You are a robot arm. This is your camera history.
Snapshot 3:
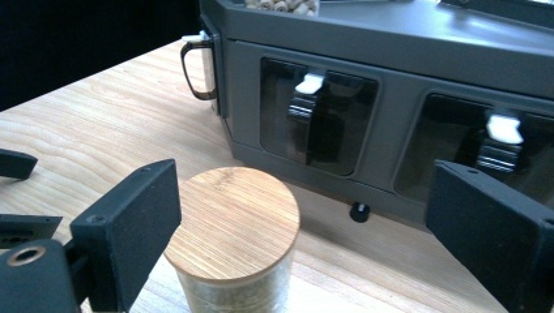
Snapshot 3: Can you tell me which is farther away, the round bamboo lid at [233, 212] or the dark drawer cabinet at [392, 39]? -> dark drawer cabinet
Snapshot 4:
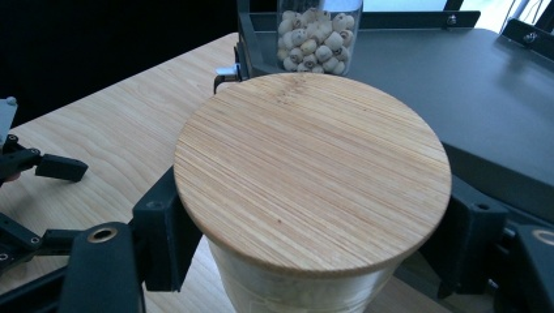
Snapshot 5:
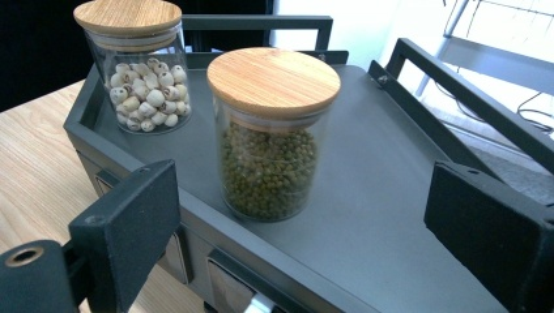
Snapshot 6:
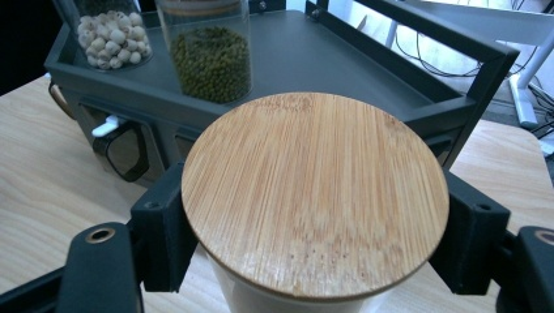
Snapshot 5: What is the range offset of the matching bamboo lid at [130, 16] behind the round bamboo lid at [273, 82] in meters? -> 0.051
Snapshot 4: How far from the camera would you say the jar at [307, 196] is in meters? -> 0.052
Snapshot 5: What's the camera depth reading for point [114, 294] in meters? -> 0.062
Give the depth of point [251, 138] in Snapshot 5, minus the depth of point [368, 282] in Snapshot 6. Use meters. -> 0.081
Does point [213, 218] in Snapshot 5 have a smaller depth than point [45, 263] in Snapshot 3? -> no
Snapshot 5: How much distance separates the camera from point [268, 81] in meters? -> 0.136
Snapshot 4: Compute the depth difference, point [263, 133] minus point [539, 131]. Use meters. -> -0.127
